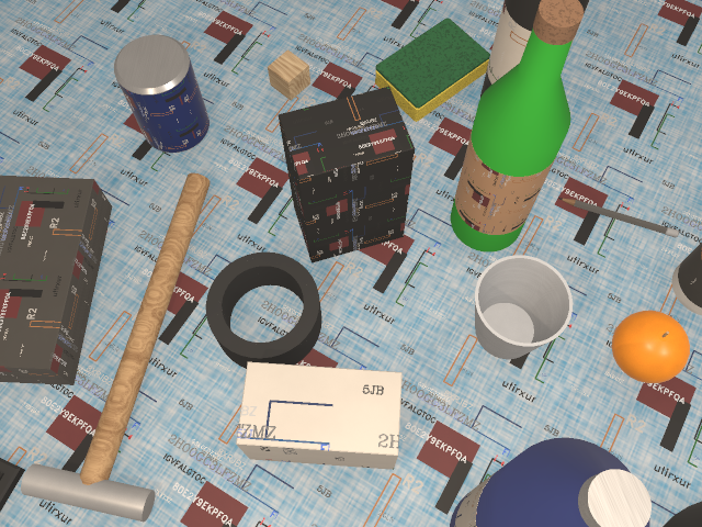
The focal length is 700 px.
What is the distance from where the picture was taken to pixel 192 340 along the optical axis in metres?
0.689

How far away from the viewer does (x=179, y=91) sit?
0.694m

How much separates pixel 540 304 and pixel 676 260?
0.169 m

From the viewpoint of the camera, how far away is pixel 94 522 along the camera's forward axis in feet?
2.041

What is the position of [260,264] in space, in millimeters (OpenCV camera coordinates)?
(-86, 1, 669)

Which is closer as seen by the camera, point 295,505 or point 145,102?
point 295,505

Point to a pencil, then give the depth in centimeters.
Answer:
(622, 217), 73.2 centimeters

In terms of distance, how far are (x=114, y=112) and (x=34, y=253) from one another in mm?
212

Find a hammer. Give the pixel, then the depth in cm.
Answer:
[126, 385], 64.6 cm

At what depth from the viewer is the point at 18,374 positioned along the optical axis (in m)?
0.644

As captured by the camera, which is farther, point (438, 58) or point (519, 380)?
point (438, 58)

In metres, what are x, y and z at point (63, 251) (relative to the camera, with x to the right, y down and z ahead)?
(-0.271, -0.011, 0.666)

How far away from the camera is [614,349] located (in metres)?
0.649

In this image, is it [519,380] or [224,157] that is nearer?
[519,380]

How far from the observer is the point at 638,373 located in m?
0.632

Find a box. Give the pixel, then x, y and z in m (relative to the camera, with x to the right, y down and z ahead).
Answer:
(320,415), at (-0.025, 0.125, 0.576)

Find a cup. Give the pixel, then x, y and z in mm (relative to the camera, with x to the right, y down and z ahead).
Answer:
(520, 305), at (168, 42, 693)

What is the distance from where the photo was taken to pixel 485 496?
0.452 m

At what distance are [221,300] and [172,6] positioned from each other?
42.0 centimetres

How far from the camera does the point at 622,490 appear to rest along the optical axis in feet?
1.086

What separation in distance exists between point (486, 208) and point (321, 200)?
0.508 feet
